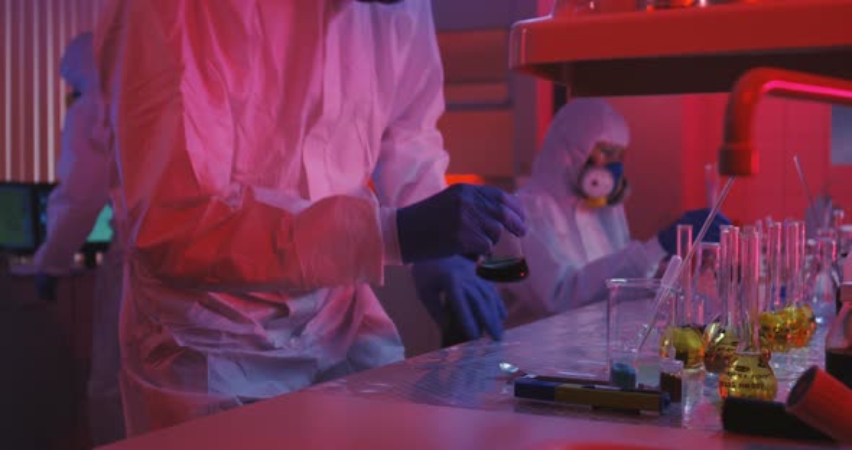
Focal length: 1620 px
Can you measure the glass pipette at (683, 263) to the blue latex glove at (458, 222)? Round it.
Just about 0.3 m.
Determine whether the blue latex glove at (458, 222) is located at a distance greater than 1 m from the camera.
Yep
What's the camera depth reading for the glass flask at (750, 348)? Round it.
Depth: 1.9 m.
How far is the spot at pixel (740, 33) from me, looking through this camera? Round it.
It's about 1.6 m away.
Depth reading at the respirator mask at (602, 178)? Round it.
Maybe 4.0 m.
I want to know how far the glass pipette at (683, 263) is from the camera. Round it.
The camera is 1.9 m from the glass pipette at (683, 263).
